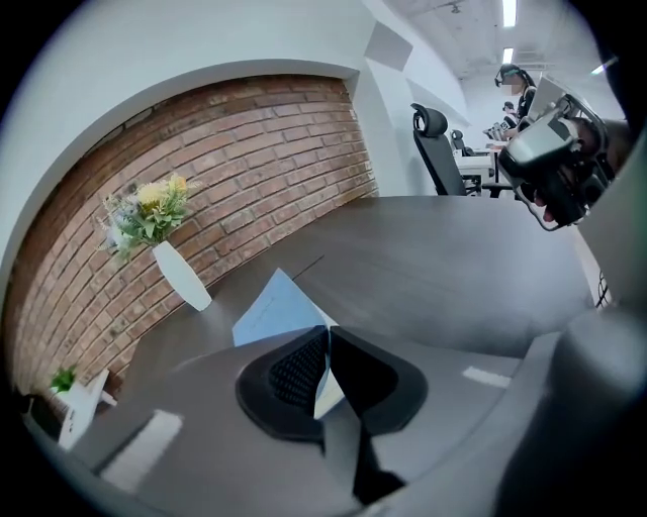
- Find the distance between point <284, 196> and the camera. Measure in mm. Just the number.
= 567
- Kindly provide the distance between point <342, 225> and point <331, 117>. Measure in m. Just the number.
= 0.576
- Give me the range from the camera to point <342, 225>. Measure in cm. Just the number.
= 50.0
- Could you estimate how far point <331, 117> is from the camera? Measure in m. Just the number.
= 0.586
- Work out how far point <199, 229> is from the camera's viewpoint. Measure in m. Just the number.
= 0.422
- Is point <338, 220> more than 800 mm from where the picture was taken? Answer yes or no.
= No.
